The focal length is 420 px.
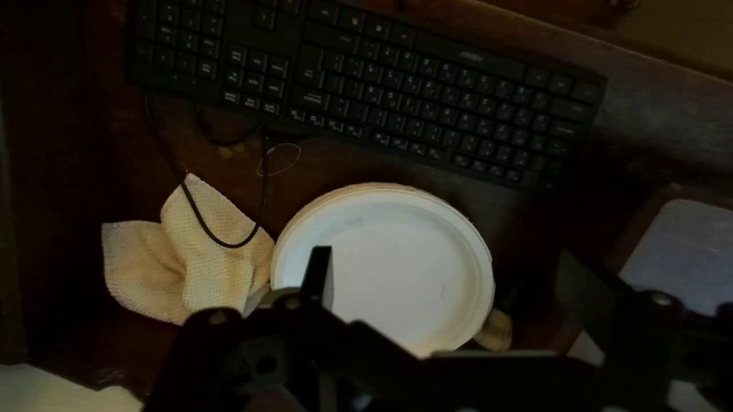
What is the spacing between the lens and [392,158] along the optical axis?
45.1cm

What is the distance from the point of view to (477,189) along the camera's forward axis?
0.463 m

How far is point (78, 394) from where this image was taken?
0.510m

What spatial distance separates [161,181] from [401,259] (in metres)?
0.285

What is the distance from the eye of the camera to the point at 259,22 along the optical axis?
37.4 cm

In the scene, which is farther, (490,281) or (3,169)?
(490,281)

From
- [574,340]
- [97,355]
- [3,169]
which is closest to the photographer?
[3,169]

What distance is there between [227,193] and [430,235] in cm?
23.3

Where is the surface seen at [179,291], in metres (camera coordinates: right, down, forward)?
(-0.228, 0.100, 0.507)

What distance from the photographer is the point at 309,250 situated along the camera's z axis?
48.0 cm

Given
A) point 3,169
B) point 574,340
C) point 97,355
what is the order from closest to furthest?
1. point 3,169
2. point 574,340
3. point 97,355

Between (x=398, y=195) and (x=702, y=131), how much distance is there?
32.0 cm

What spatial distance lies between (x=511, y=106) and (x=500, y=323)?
25.8 centimetres

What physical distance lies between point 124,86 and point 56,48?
0.062 meters

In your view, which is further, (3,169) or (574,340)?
(574,340)

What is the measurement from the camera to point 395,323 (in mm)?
527

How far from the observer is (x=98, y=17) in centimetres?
39.6

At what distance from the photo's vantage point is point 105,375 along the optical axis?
1.473 ft

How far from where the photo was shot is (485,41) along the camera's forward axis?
39.5cm

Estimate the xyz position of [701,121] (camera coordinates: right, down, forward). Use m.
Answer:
(0.339, -0.089, 0.429)

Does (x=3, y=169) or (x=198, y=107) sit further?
(x=198, y=107)

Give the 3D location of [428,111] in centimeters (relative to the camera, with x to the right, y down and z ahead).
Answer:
(5.8, -9.3, 40.3)

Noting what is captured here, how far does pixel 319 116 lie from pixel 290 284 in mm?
213
